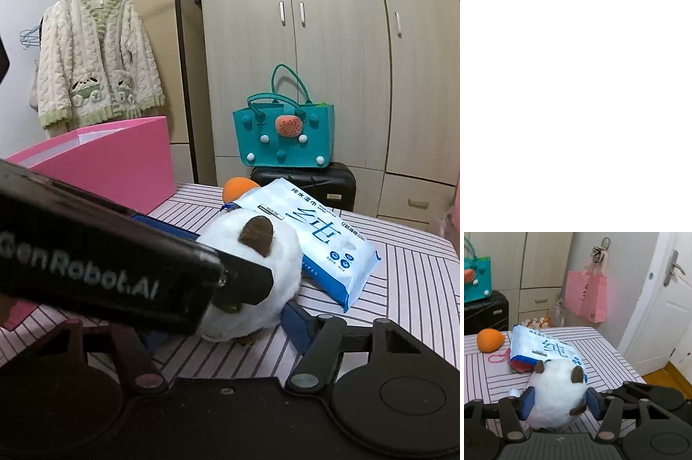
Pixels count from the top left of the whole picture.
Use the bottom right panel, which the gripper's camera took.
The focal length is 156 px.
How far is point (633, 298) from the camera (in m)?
0.645
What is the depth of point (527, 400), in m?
0.121
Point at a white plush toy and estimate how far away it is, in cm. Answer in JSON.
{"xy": [558, 384], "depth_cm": 14.2}
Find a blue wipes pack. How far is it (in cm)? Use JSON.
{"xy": [545, 350], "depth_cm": 21.9}
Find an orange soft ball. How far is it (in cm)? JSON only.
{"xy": [490, 342], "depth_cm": 23.8}
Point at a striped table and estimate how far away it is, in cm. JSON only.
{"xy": [464, 375], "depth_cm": 20.2}
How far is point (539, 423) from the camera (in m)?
0.141
